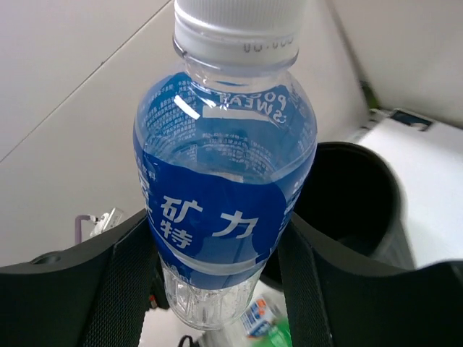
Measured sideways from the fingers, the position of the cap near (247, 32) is 1.0 cm to the right.
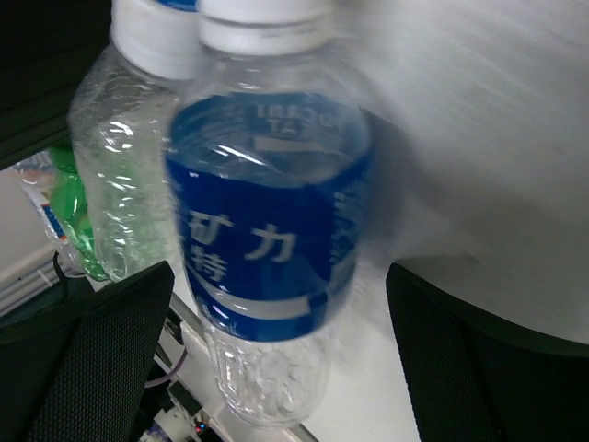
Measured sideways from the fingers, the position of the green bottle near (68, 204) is 16.6 cm to the left.
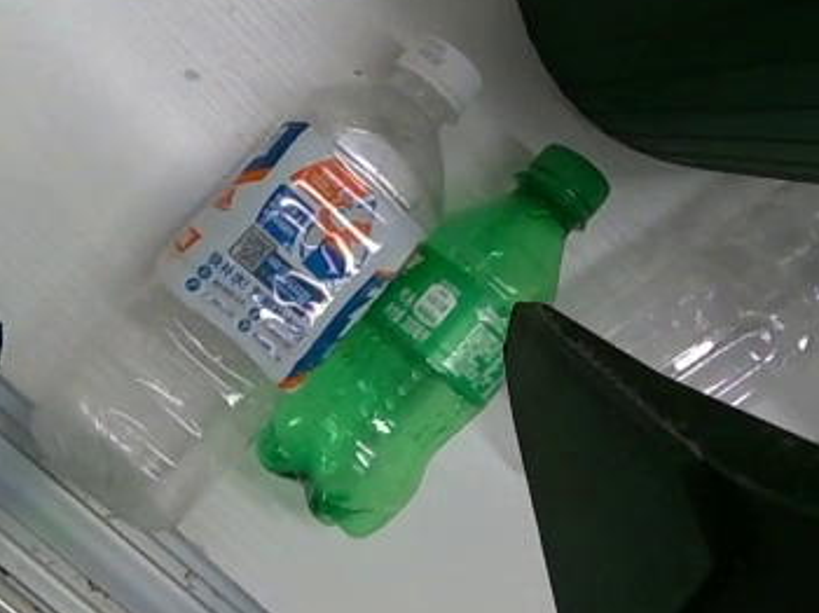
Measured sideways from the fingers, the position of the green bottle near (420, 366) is 5.3 cm to the right.
